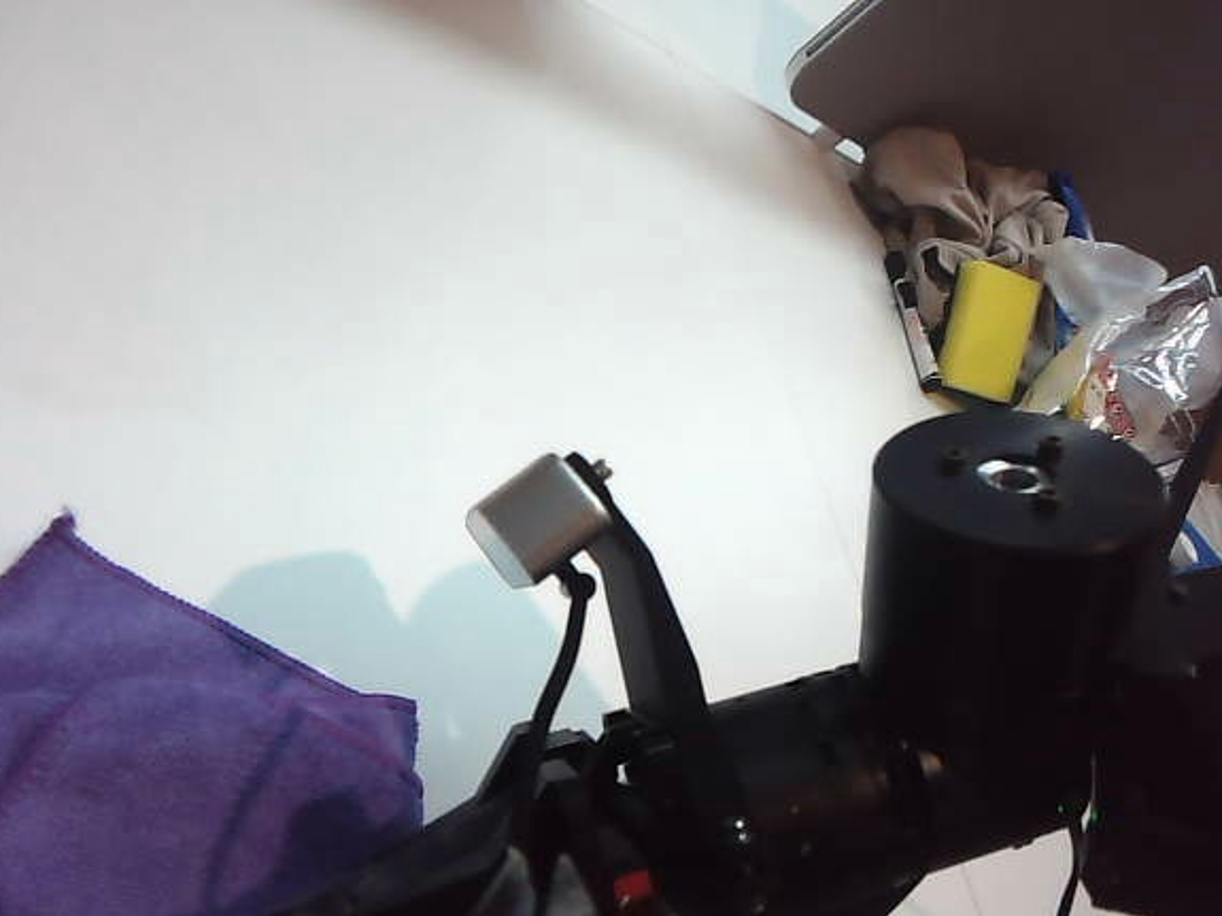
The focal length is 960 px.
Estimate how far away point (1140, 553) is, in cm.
19.8
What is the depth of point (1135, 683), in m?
0.217
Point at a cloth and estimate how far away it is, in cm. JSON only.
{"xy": [942, 207], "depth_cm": 83.0}
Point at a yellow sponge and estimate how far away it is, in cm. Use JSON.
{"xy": [993, 307], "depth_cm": 79.9}
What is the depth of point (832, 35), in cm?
75.5
